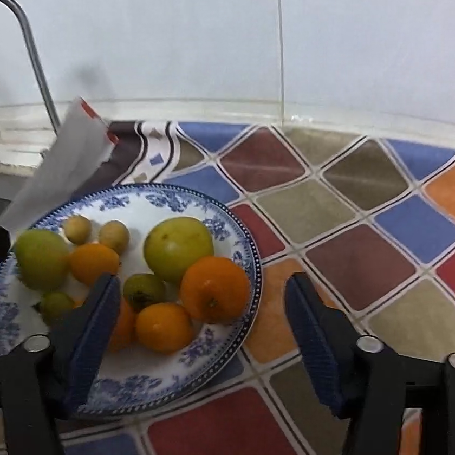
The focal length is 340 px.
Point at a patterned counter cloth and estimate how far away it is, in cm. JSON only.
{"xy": [331, 212], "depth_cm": 28.2}
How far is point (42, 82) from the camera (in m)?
0.30
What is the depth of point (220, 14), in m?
0.30
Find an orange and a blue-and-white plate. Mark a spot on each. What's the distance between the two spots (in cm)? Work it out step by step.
Orange: at (214, 288), depth ≈ 18.3 cm
Blue-and-white plate: at (136, 378), depth ≈ 17.3 cm
Gap in the image plane ≈ 7.3 cm
Depth gap = 18.3 − 17.3 = 1.0 cm
Straight-line distance = √(gap in the image plane² + depth gap²) = √(7.3² + 1.0²) = 7.4 cm
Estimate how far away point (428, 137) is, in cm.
28.1
